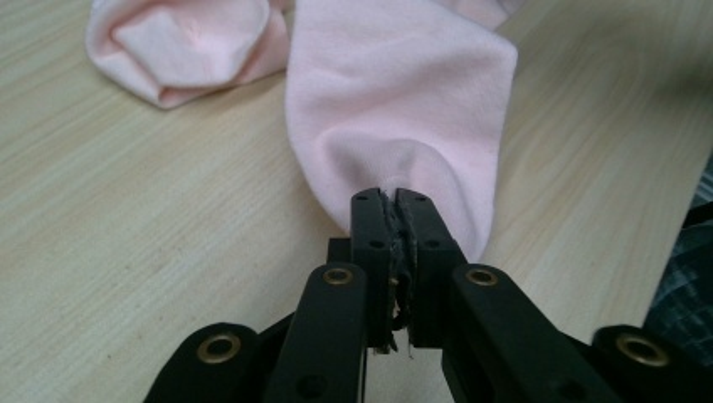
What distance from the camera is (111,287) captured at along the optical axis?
0.123 m

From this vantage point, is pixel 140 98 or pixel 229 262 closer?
pixel 229 262

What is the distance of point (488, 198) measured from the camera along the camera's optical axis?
11.9 centimetres

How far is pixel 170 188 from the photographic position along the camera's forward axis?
14.1cm

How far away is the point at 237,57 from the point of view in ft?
0.517

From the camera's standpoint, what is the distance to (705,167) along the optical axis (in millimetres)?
175

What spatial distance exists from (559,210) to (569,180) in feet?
0.059

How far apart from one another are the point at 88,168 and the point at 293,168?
0.261 ft

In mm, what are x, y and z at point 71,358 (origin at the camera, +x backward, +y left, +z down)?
(-112, 88, 49)

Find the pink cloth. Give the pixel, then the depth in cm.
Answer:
(396, 126), 12.0 cm

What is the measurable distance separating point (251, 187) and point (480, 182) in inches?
3.39

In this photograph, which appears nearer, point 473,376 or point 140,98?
point 473,376

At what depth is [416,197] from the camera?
95mm

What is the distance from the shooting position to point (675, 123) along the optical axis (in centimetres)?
18.5

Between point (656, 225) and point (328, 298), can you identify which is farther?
point (656, 225)

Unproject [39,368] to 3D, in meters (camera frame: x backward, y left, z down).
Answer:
(-0.110, 0.096, 0.051)

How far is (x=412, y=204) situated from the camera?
0.092 m

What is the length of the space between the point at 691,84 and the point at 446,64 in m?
0.181
